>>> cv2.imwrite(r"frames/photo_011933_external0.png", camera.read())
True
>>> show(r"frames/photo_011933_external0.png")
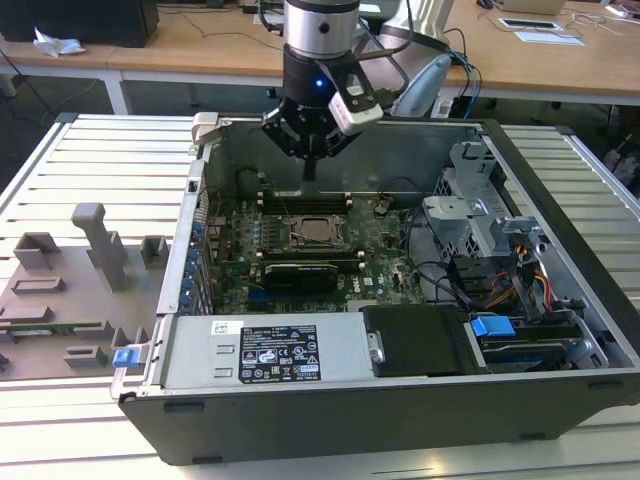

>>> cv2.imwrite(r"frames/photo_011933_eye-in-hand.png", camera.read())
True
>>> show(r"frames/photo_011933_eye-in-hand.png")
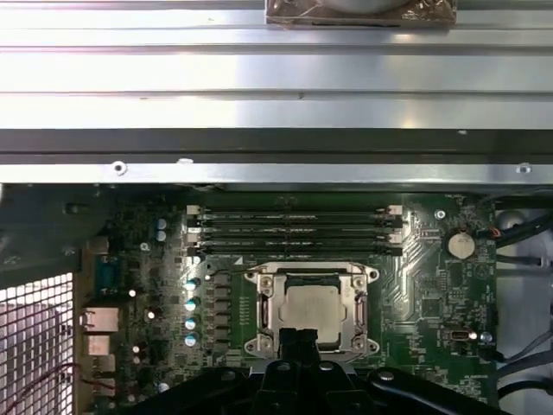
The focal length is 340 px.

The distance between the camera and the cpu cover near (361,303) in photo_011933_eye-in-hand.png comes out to 25.7 cm.
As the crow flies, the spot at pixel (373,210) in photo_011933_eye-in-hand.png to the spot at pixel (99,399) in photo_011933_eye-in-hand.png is 24.8 cm.
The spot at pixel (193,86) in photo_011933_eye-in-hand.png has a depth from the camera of 29.2 cm.
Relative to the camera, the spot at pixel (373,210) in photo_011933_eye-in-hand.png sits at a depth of 26.1 cm.
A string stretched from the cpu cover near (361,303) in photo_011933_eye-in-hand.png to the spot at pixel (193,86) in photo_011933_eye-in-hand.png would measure 22.4 cm.
